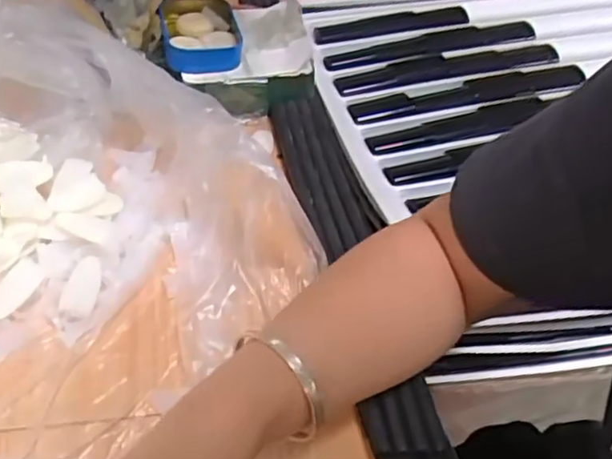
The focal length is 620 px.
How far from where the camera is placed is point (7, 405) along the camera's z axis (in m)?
0.35

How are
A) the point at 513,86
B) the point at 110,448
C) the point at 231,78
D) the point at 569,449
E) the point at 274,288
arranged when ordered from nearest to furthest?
the point at 110,448
the point at 274,288
the point at 569,449
the point at 231,78
the point at 513,86

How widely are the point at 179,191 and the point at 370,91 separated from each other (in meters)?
0.27

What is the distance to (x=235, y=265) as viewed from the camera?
41.3 cm

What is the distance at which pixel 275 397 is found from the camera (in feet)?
0.89

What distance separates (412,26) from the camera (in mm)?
722

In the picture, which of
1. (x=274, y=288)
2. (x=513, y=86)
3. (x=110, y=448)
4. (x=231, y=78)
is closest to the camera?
(x=110, y=448)

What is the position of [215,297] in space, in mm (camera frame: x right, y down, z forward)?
(-61, 44, 402)

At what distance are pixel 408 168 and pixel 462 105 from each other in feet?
0.37

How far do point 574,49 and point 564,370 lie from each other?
355mm

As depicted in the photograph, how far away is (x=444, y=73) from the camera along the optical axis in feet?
2.20

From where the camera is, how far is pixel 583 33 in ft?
2.45

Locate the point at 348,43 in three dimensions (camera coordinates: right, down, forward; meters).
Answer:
(0.041, -0.204, 0.689)

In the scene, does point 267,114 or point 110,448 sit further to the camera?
point 267,114

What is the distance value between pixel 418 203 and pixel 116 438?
309 mm

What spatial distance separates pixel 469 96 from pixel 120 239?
0.39 meters

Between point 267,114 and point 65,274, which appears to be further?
point 267,114

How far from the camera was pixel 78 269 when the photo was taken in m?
0.41

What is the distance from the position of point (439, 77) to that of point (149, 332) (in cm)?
42.2

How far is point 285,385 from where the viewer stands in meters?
0.28

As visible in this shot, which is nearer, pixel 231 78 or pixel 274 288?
pixel 274 288

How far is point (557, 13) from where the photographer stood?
0.77m

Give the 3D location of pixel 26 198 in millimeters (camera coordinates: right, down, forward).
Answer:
(-212, -23, 439)
